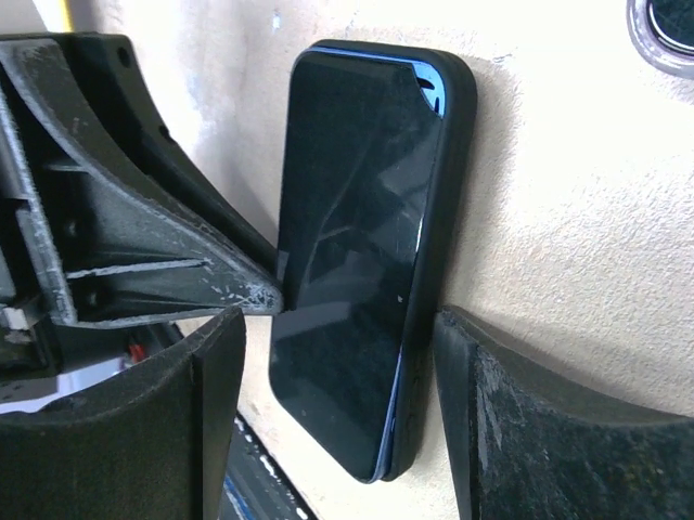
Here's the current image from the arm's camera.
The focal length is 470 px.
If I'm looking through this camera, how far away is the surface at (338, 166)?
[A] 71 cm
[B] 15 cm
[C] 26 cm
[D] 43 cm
B
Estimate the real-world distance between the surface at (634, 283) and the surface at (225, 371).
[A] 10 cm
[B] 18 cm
A
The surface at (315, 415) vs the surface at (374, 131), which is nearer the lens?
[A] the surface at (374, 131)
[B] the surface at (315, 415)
A
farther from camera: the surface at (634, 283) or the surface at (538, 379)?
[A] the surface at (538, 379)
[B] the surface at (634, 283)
B
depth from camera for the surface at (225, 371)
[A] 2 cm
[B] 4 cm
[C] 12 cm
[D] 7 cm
C
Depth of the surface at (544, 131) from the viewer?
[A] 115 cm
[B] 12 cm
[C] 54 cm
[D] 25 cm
B
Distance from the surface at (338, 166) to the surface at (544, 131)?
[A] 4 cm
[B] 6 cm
B
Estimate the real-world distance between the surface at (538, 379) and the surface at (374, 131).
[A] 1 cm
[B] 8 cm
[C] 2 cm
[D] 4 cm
B
